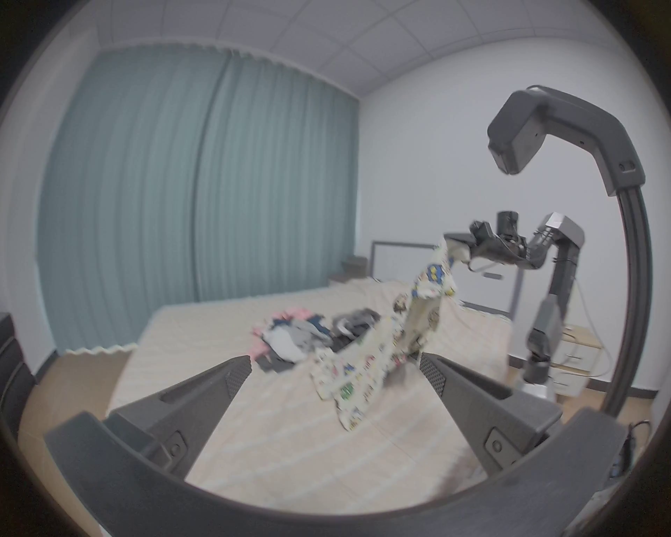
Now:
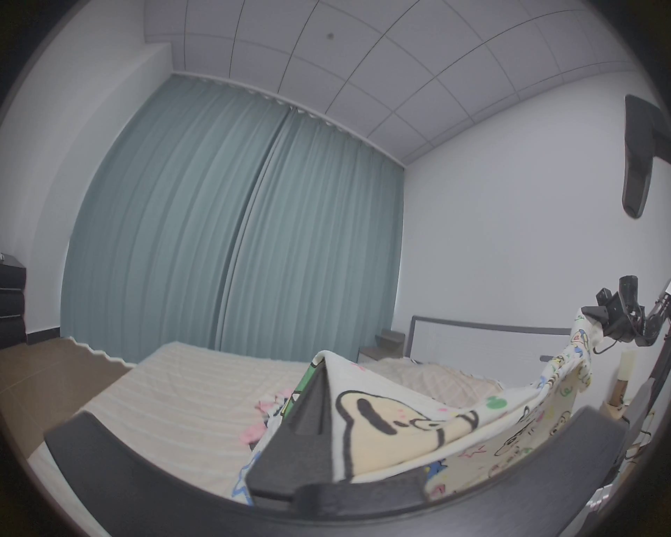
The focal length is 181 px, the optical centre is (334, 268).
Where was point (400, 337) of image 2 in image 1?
[362, 261]
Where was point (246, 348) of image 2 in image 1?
[228, 295]
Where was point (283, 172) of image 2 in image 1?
[231, 119]
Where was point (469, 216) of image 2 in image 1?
[421, 149]
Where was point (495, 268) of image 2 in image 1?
[443, 198]
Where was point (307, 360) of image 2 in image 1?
[283, 291]
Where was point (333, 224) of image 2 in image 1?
[288, 164]
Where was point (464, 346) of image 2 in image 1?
[417, 266]
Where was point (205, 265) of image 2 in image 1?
[172, 228]
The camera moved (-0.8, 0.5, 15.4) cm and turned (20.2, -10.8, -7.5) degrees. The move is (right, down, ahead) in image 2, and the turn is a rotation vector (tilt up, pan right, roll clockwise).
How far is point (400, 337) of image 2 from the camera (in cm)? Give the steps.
Same point in image 1: (362, 261)
Lens distortion: small
Corrected for the turn = (362, 261) rotated by (-20.2, 10.8, 7.5) degrees = (398, 335)
Shift in x = 398 − 400 = -2 px, too small to triangulate
Estimated depth ≈ 175.7 cm
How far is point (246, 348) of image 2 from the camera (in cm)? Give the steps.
Same point in image 1: (228, 295)
Lens distortion: too large to triangulate
Estimated depth ≈ 127.2 cm
